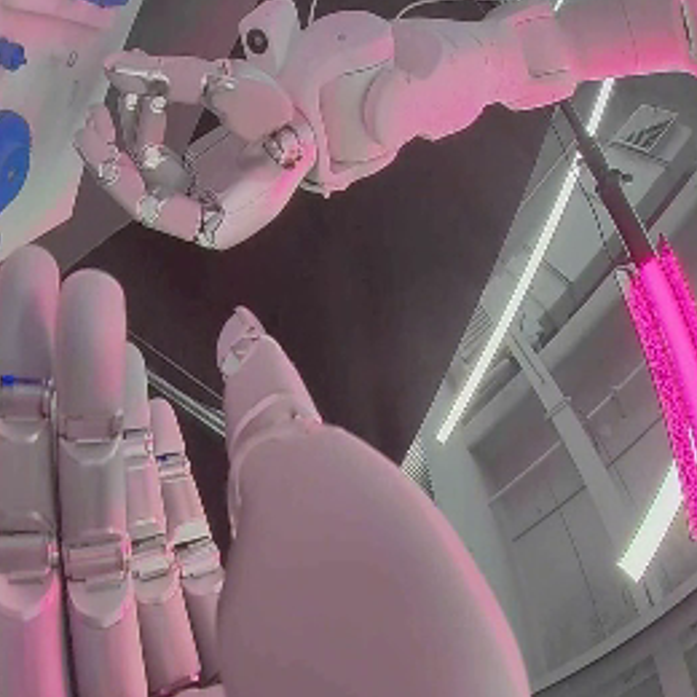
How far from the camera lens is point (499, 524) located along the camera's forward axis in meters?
2.76

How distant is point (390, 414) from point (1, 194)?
4.566 feet

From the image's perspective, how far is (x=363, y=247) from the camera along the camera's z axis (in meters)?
1.30

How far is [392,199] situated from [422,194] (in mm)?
124

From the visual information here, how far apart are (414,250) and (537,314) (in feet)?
7.70

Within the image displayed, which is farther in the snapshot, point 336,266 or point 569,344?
point 569,344

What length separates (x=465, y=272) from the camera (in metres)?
1.47

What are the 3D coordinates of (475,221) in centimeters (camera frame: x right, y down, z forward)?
(51.6, -42.2, 144.5)

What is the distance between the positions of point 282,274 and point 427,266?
55.1cm

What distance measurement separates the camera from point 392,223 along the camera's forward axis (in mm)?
1321

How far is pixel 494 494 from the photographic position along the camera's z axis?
2836mm

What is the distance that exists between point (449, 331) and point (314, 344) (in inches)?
22.21

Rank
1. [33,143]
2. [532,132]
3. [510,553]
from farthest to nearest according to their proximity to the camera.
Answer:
[510,553], [532,132], [33,143]

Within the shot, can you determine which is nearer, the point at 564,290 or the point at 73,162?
the point at 73,162

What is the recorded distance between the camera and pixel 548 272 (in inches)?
127.24

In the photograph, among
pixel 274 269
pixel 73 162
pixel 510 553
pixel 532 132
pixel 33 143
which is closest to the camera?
pixel 33 143

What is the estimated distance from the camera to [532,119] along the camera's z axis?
147.5 centimetres

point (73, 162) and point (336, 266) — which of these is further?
point (336, 266)

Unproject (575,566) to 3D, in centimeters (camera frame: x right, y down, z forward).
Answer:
(176.0, 115.3, 225.2)

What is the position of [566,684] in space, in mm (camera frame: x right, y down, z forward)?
(1086, 1111, 1211)

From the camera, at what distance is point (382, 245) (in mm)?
1320

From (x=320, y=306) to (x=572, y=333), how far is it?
105.87 inches

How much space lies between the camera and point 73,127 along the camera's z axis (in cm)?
24.8
